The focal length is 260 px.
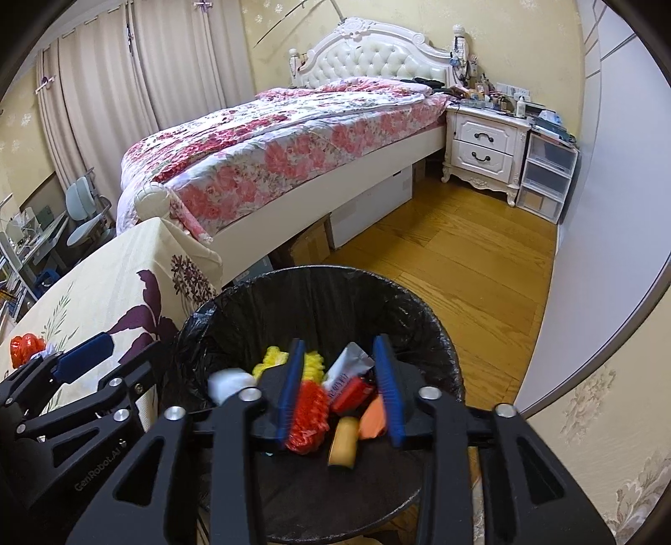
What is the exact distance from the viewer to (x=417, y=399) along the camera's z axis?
0.242 feet

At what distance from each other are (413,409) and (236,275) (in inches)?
31.20

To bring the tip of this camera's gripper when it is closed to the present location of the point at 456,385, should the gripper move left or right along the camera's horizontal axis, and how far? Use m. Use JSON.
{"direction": "right", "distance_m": 0.086}

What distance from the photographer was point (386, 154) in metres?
1.05

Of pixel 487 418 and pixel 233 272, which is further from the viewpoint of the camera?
pixel 233 272

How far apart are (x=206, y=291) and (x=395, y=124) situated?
1.06 meters

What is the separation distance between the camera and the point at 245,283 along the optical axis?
276 millimetres

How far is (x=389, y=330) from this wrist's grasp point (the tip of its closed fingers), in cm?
14.8

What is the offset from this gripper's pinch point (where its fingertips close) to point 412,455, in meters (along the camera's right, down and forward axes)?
(0.058, 0.105, 0.040)

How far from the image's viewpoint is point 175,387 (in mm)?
199

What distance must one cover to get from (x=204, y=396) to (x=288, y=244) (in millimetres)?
761

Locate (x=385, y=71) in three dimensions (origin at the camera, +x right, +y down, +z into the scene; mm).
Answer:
(376, -1717, 1550)

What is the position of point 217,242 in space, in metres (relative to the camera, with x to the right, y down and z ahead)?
(-0.345, -0.113, 0.666)

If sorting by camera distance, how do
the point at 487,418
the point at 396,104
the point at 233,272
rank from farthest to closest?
1. the point at 396,104
2. the point at 233,272
3. the point at 487,418

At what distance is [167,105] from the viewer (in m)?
1.75

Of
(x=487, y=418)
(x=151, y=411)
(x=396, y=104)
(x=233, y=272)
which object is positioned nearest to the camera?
(x=487, y=418)

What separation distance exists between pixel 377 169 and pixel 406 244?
369 millimetres

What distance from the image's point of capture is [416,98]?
104.4cm

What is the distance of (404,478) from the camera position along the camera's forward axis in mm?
141

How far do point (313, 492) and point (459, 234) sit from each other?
4.146 ft

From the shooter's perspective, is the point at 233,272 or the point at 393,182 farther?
the point at 393,182

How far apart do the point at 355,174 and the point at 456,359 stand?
3.041ft

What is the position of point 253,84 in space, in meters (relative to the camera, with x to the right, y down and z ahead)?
(-1.054, -2.437, 2.348)

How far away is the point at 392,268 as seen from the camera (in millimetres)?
1064

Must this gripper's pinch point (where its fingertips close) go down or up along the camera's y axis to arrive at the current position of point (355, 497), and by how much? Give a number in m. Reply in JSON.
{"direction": "down", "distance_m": 0.122}

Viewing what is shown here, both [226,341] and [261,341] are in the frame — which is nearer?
[226,341]

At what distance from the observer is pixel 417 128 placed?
3.641 feet
